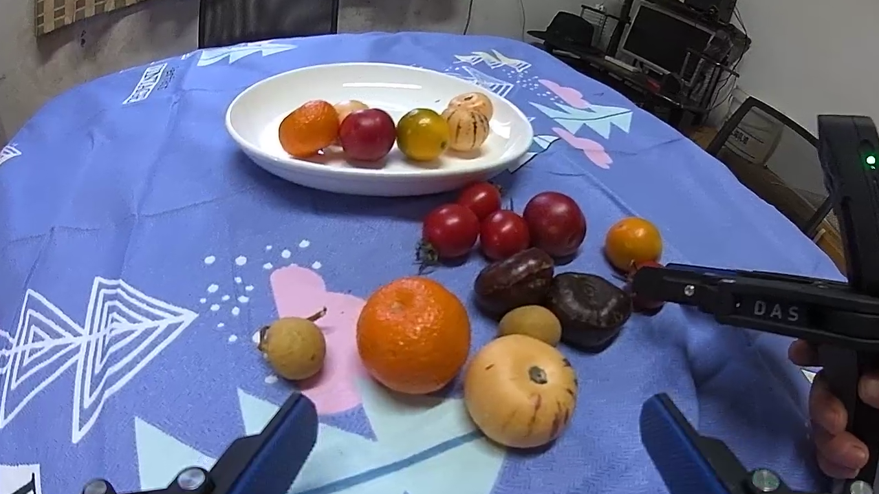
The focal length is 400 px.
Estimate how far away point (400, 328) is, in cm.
14.1
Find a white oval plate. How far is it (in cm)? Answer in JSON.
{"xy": [396, 88], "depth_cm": 37.4}
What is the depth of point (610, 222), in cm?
28.5
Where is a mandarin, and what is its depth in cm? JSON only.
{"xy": [414, 328], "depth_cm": 14.1}
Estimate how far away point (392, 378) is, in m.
0.141
